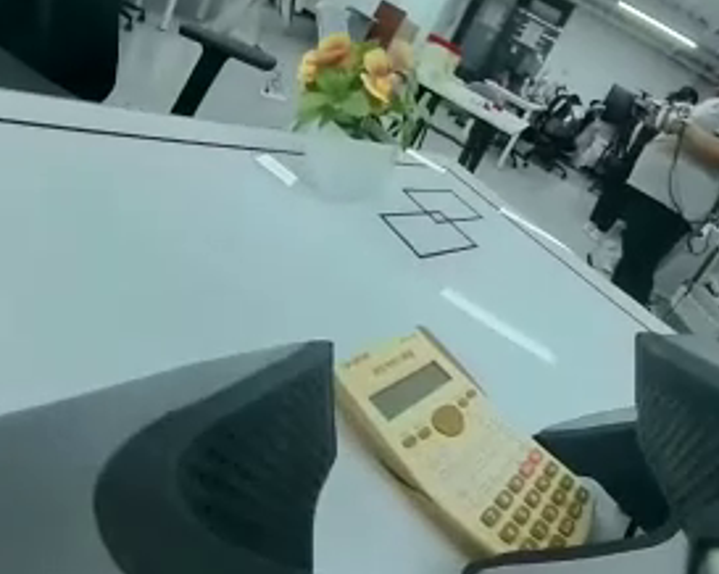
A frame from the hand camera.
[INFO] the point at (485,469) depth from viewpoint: 0.192 m.
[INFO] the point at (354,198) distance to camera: 0.389 m.
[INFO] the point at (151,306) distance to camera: 0.221 m.
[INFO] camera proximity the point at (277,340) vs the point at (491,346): The point at (277,340).
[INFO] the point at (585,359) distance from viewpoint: 0.318 m.
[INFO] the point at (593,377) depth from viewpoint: 0.301 m.
